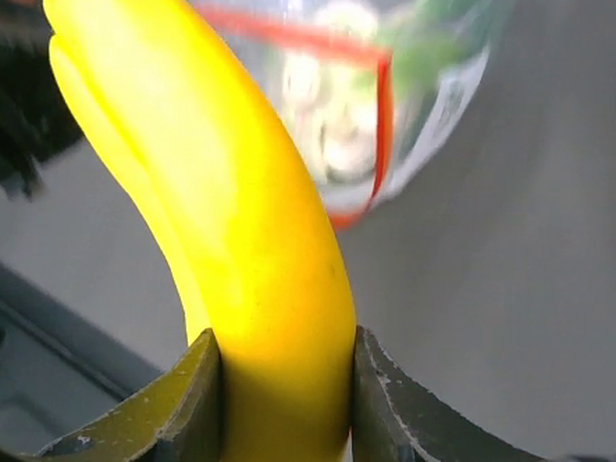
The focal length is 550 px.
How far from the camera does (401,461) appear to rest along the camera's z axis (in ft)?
0.23

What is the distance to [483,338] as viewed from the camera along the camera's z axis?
0.36 metres

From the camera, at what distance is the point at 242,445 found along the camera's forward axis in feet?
0.40

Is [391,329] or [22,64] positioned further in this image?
[391,329]

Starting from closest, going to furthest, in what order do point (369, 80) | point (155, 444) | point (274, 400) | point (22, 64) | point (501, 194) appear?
point (155, 444)
point (274, 400)
point (22, 64)
point (369, 80)
point (501, 194)

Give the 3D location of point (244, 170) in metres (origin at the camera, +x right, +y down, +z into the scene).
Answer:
(-0.014, -0.013, 0.116)

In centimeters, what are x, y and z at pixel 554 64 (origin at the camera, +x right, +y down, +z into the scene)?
(17.4, -11.7, 39.2)

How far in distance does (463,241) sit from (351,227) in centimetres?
8.3

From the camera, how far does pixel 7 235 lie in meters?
0.52

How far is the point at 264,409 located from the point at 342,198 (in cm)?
28.0

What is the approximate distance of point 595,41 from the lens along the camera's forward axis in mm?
387

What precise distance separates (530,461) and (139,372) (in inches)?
16.51

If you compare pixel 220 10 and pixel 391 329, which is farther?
pixel 220 10

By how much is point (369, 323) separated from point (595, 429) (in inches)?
6.18

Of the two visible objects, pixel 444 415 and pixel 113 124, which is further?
pixel 113 124

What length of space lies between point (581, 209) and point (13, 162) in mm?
337

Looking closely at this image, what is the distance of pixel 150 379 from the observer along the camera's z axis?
1.427ft

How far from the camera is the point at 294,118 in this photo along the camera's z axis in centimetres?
37.6

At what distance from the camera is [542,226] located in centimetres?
36.7

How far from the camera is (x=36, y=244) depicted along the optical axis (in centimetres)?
50.7

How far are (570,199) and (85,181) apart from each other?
0.41 metres

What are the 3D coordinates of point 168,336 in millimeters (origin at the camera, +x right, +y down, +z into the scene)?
(-113, 86, 439)

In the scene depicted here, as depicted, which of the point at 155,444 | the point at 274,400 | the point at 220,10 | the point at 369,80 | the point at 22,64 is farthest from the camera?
the point at 220,10
